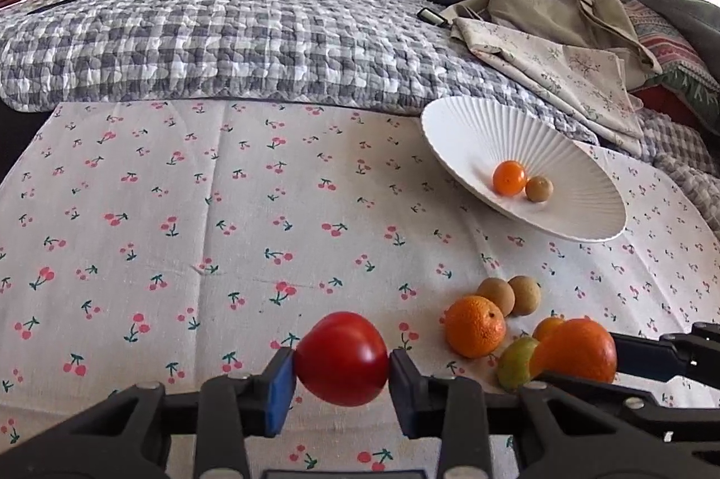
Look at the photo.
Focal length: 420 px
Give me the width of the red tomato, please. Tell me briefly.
It measures about 3.4 cm.
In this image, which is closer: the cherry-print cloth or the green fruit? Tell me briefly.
Looks like the green fruit.
